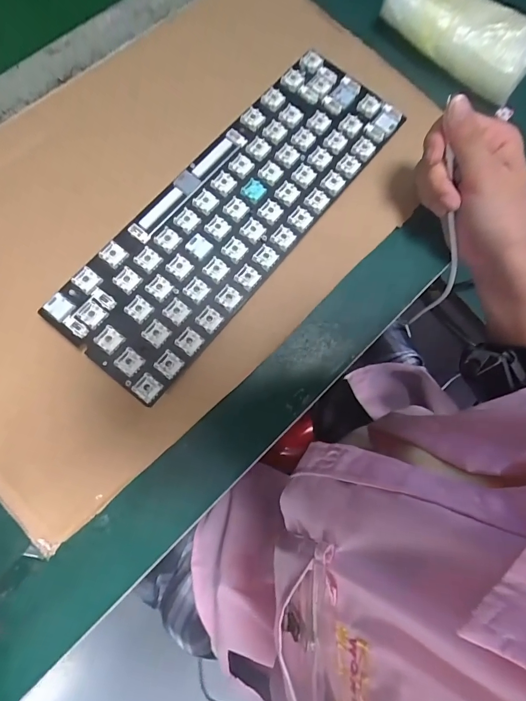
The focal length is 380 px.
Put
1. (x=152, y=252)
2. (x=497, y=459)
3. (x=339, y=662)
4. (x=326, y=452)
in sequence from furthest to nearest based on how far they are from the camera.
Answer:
(x=326, y=452) > (x=152, y=252) > (x=497, y=459) > (x=339, y=662)

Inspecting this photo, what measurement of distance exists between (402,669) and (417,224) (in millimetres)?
267

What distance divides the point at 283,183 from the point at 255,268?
68 mm

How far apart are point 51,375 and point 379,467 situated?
0.21 meters

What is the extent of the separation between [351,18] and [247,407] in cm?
33.3

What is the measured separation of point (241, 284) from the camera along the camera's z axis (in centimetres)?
24.8

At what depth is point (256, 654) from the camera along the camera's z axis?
12.88 inches

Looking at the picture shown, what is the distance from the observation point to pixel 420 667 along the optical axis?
0.14 m

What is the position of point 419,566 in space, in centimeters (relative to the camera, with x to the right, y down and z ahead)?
(7.1, 9.7, 17.0)

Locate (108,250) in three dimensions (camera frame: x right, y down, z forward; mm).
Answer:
(-100, -65, 245)

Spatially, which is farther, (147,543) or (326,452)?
(326,452)

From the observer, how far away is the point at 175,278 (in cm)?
24.6

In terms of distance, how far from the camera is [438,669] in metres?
0.14

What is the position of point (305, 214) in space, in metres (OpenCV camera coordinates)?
(0.029, -0.094, 0.261)

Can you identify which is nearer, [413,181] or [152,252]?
[152,252]

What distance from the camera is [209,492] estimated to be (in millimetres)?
236

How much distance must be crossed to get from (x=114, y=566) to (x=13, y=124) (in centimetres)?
32.0

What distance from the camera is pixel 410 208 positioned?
29.1 cm

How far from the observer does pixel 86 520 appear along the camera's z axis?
0.738 ft

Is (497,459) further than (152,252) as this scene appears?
No

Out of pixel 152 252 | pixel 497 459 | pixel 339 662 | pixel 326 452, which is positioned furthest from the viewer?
pixel 326 452

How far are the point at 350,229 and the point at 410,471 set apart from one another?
0.17 metres

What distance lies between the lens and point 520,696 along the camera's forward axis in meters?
0.12
